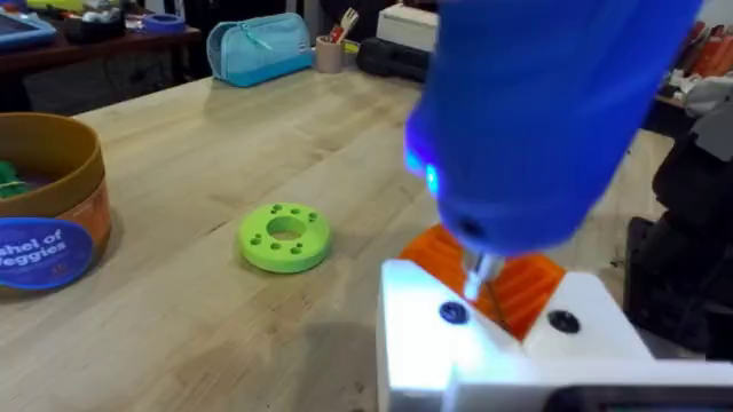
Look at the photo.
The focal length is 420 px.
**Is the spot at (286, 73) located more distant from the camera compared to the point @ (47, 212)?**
Yes

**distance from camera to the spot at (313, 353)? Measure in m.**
The depth is 0.323m.

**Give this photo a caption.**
A green ring with holes sits on a wooden table near a robot gripper.

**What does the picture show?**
It shows a wooden tabletop with a bright green ring-shaped part, a brownish-orange round container at the left, and a blurry blue object close to the camera.

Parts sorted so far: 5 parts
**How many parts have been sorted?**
5 parts

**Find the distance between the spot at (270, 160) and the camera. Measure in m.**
0.546m, roughly.

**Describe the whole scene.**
A light wooden table holds a lime-green disc with a central hole and smaller holes around it, with a brownish-orange round container on the left. A light-blue pouch and a small cup holding utensil-like items stand toward the back. In the foreground are a blurry blue object, white parts with dark screws and an orange ridged piece.

